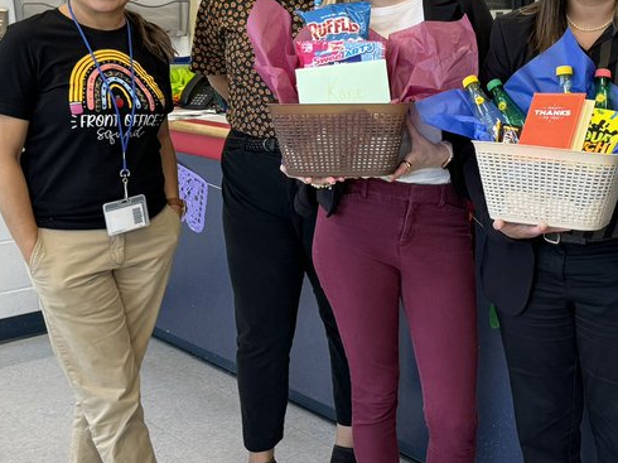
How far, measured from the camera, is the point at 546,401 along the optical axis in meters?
1.96

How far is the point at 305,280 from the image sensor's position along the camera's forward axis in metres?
3.18

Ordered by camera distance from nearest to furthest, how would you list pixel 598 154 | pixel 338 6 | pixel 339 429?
pixel 598 154, pixel 338 6, pixel 339 429

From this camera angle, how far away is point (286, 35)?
2.00m

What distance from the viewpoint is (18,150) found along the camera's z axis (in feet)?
7.11

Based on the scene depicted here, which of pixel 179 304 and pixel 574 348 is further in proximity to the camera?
pixel 179 304

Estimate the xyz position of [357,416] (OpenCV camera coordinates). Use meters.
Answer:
(0.11, 0.40, 2.26)

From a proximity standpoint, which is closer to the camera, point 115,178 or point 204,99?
point 115,178

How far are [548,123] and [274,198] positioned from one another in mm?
916

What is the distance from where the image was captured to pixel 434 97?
5.90 ft

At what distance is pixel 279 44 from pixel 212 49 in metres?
0.55

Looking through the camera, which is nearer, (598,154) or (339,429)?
(598,154)

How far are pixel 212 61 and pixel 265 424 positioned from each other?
0.91 metres

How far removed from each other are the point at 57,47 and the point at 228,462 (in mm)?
1397

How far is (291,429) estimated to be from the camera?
323 cm

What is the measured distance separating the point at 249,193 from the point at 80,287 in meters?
0.44

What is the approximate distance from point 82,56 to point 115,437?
2.69 ft

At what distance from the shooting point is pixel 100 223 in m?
2.23

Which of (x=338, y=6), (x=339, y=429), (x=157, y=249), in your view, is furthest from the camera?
(x=339, y=429)

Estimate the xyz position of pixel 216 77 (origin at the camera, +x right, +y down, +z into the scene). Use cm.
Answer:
(-23, -38, 257)

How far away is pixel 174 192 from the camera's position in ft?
7.87

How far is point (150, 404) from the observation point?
11.5 feet

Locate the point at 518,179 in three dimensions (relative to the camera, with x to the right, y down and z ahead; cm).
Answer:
(35, -8, 167)
